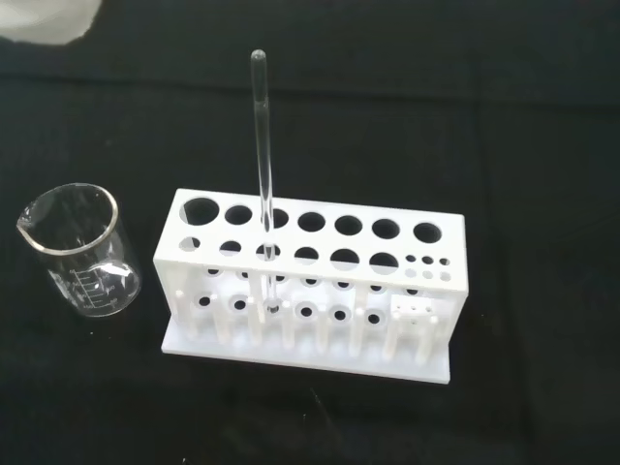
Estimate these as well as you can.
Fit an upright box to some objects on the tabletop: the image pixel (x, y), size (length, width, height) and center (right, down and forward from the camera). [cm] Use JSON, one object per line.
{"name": "glass beaker", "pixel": [76, 231], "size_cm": [6.9, 6.6, 9.6], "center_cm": [-17.8, 1.9, 47.9]}

